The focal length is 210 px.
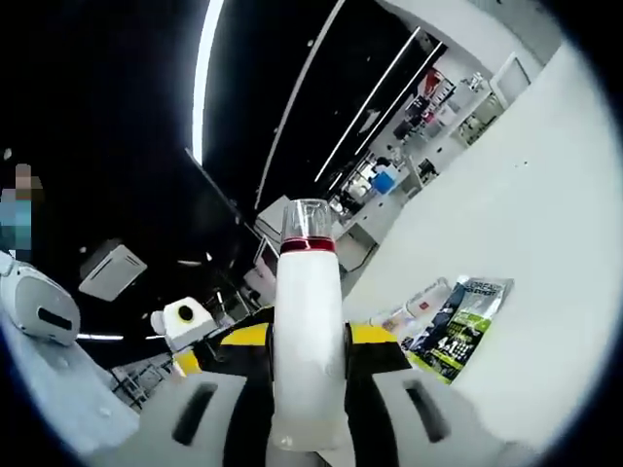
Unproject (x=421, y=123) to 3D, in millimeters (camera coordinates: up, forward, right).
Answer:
(2564, 3772, 2586)

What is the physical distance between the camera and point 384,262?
0.69 meters

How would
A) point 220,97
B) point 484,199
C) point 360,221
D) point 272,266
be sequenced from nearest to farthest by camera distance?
point 484,199
point 272,266
point 220,97
point 360,221

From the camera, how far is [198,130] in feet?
5.28

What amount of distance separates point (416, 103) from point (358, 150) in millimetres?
2234

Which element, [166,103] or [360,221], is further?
[360,221]

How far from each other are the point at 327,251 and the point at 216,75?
2.37m

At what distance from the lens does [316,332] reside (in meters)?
0.09

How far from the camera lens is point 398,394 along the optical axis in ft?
0.15

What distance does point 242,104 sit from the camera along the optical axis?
83.86 inches

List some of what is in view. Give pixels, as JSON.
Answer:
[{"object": "red band", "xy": [309, 244]}]

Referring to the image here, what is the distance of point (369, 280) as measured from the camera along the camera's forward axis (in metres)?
0.67

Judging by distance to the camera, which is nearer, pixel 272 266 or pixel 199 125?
pixel 272 266

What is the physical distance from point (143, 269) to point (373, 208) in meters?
3.41

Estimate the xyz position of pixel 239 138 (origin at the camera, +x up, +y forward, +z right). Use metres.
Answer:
(1.374, 2.642, -1.018)

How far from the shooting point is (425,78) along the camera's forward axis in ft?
11.84

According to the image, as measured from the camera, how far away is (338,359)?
0.283ft

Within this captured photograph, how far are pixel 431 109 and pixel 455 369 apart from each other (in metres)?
5.04
